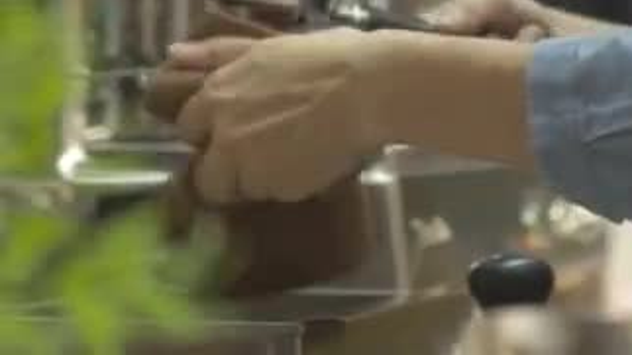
In the real world, the longest dimension of the black knob at <511, 281> is about 0.05 m.
Between the shirt cuff at <566, 126> and the black knob at <511, 281>, the distance is 0.22 m.
